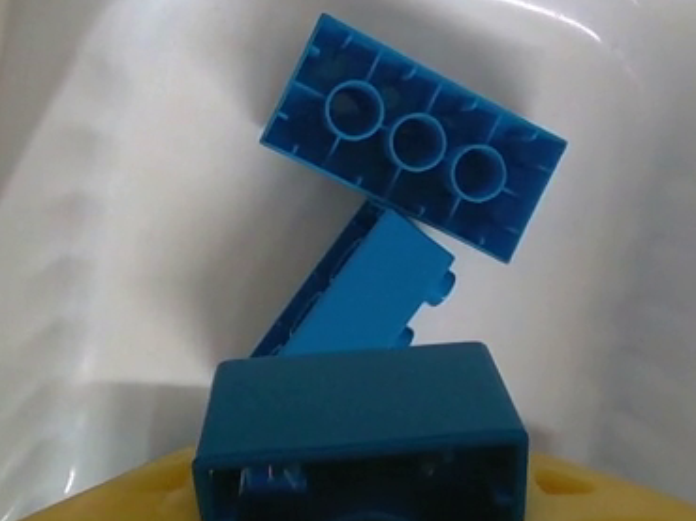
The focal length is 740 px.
Query: Range to the surface at (506, 403) (centimetres)? No need to be exact.
Result: 8 centimeters
Query: How much is the distance from the surface at (119, 407) to the surface at (465, 209) (centimetres)? No need to be exact.
Result: 10 centimeters
Query: In this picture, how far from the camera is the surface at (444, 173) (centimetres)? No need to be exact.
Result: 17 centimeters
Query: From where this photo was taken, how far away is the surface at (119, 407) (centimetres)? No need to be exact.
Result: 19 centimeters
Query: What's the depth to the surface at (636, 459) (centimetres)? No need to be exact.
Result: 19 centimeters
